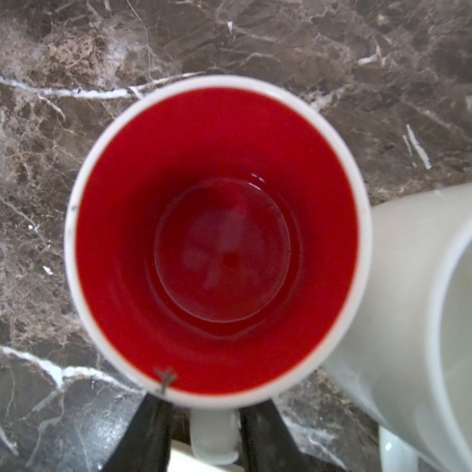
Lining the jaws up with the mug at pixel (218,223) requires a translation of 0.3 inches to the right and 1.2 inches up.
The fingertips would come level with the mug at pixel (218,223) after a forward move of 2.4 inches.
